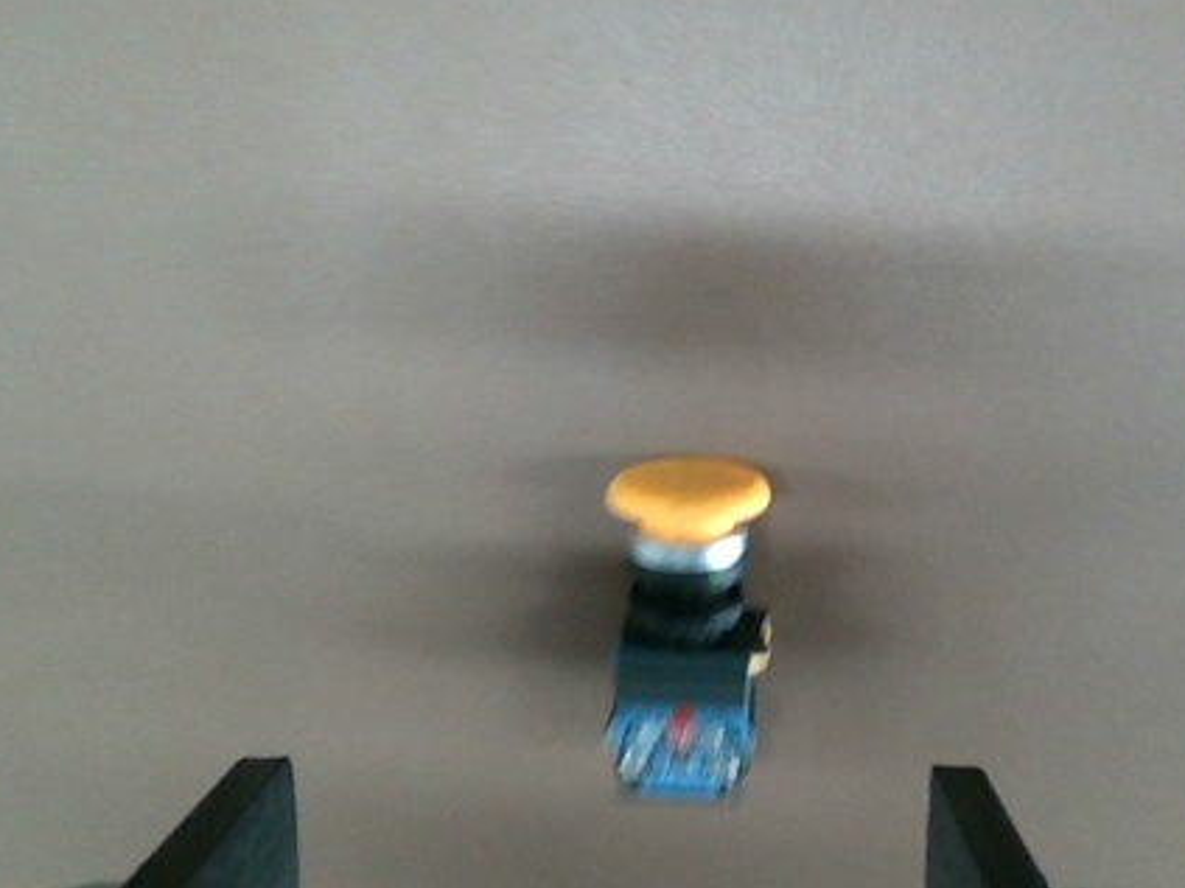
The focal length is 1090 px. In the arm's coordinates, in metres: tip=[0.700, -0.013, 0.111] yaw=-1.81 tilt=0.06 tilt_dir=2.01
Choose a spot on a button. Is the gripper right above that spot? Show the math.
Button: at (687, 631)
Going straight down, the gripper lands at: (663, 585)
Error right in the image ≈ 0.006 m
Error up in the image ≈ -0.011 m
Image right, in the arm's axes = (cos(yaw), sin(yaw)) = (cos(-1.81), sin(-1.81)) = (-0.237, -0.972)
Image up, in the arm's axes = (-sin(yaw), cos(yaw)) = (0.972, -0.237)
Move = error right · image right + error up · image up = 0.006 · (-0.237, -0.972) + (-0.011) · (0.972, -0.237) = (-0.012, -0.003) m
Goal = tip + move = (0.700, -0.013) + (-0.012, -0.003) = (0.688, -0.016) m
Length of the move = √((-0.012)² + (-0.003)²) = 0.012 m
Lined up (within 0.02 m)? 0.012 < 0.02, so yes
